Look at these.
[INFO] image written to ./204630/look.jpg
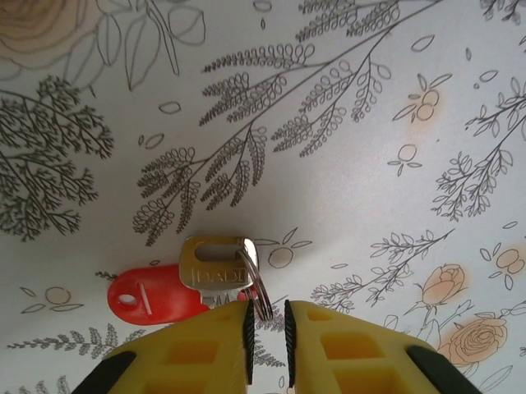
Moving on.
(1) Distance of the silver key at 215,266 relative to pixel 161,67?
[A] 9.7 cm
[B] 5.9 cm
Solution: B
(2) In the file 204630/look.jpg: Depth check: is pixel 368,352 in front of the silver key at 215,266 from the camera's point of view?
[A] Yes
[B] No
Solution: A
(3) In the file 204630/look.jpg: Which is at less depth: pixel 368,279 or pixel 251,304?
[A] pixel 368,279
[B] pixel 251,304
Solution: B
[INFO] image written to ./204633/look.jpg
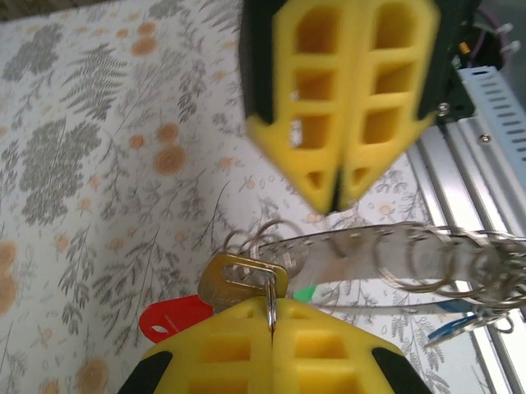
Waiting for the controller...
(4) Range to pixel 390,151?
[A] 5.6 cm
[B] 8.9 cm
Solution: B
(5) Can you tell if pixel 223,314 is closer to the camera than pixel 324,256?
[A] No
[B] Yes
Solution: B
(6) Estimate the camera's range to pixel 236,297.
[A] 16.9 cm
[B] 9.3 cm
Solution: B
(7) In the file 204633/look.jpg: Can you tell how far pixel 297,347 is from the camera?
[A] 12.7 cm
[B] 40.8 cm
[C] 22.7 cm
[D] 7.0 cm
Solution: D
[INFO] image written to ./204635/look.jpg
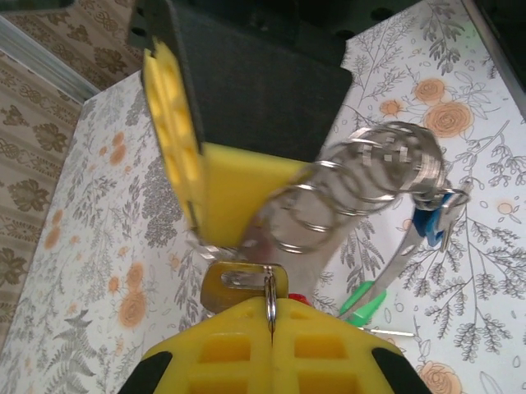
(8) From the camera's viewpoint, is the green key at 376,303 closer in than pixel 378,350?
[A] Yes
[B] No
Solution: B
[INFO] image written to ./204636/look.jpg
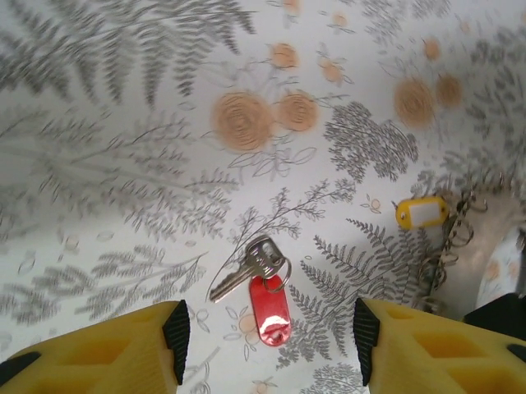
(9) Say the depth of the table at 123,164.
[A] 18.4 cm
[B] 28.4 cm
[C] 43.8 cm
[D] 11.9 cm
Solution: A
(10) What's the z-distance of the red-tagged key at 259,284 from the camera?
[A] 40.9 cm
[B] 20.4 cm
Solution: B
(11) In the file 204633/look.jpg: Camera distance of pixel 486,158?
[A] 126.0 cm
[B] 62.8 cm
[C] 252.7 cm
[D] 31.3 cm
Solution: D
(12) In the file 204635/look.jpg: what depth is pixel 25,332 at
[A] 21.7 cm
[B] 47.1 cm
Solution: B
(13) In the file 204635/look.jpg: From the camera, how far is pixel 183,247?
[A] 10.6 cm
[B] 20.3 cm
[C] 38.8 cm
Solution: C
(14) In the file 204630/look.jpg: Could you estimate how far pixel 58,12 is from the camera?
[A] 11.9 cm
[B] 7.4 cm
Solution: B
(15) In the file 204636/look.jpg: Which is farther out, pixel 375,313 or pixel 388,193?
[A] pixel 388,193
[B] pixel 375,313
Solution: A
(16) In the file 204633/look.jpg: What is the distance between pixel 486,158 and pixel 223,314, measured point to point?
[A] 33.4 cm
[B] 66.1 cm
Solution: A
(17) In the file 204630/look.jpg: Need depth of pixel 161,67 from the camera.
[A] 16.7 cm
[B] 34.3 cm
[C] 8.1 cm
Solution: C
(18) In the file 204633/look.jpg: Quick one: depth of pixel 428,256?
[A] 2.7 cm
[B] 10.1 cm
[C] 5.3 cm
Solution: B
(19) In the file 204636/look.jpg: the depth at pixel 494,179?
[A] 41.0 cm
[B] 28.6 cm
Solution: B
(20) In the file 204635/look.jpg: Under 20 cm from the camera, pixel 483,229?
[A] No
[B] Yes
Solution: A
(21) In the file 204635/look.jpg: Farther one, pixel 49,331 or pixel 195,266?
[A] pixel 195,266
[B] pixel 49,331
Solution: B
